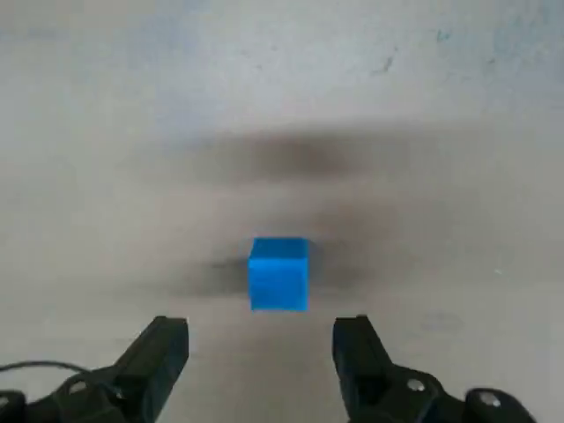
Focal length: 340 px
To grasp the blue block located at <278, 274>, what opening width is needed? Use a full sentence.
=> Side to side, the width of the blue block located at <278, 274> is about 3.6cm.
If I'm looking through this camera, how far away is the blue block located at <278, 274>? Use a full sentence.
=> The blue block located at <278, 274> sits 20.1cm from the camera.
